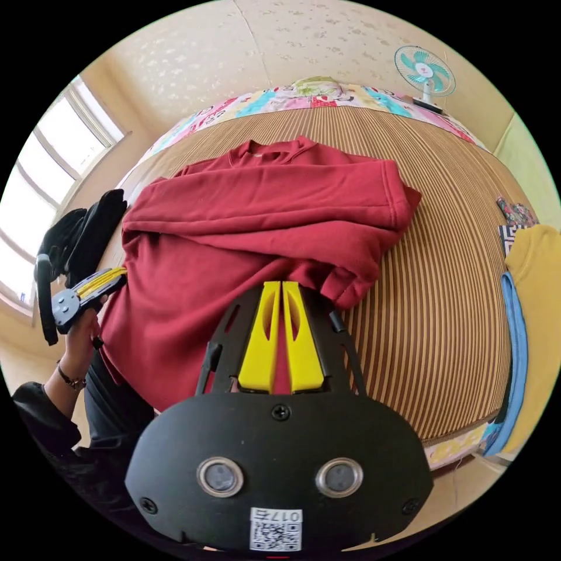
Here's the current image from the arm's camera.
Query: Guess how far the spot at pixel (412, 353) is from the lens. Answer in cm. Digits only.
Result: 14.4
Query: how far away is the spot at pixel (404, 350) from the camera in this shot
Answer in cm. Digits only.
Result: 14.7
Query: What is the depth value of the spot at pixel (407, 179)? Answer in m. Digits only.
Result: 0.221
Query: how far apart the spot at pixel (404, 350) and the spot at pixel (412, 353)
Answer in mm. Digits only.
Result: 13
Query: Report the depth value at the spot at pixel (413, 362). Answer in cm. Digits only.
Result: 14.0
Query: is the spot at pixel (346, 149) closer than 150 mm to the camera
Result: nope
